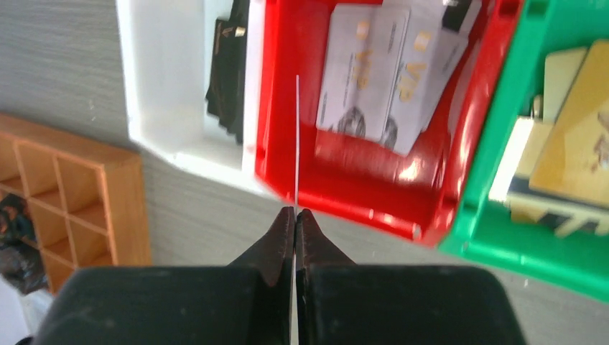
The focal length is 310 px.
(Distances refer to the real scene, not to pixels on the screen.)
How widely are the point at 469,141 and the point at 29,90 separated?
0.545 m

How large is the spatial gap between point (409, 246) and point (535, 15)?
18.1 cm

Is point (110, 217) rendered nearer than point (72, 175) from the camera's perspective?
Yes

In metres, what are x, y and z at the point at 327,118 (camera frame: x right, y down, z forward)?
(0.021, -0.045, 0.242)

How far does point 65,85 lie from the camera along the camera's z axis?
1.272 ft

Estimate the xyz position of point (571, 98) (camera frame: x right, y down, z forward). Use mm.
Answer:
(153, -44, 174)

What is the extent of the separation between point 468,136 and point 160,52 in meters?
0.224

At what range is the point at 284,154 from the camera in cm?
21.3

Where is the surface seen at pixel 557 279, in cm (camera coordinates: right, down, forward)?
(15.1, 6.1, 18.0)

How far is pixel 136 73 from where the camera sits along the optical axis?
8.95 inches

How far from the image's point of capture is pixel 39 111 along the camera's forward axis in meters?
0.430

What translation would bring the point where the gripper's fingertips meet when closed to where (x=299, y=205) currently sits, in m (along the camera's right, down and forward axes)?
(0.002, 0.004, 0.086)

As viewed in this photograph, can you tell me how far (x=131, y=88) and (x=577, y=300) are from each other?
35.6 cm

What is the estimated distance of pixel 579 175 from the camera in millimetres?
183

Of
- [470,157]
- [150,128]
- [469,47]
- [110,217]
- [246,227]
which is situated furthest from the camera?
[110,217]

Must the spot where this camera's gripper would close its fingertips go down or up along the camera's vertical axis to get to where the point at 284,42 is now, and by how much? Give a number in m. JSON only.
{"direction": "up", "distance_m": 0.094}

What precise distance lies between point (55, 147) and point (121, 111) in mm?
93

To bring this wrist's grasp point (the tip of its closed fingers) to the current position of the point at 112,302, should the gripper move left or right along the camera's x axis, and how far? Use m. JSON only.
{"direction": "left", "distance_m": 0.016}

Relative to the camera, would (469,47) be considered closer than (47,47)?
Yes

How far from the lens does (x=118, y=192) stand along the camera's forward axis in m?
0.350

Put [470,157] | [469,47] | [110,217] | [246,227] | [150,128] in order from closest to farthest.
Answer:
[470,157], [469,47], [150,128], [246,227], [110,217]

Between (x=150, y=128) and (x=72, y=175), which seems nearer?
(x=150, y=128)

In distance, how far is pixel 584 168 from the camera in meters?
0.181

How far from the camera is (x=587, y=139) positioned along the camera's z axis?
0.176 meters

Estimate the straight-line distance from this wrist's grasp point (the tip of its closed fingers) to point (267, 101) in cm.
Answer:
7.1

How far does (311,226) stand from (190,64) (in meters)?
0.218

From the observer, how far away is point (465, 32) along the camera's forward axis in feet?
0.628
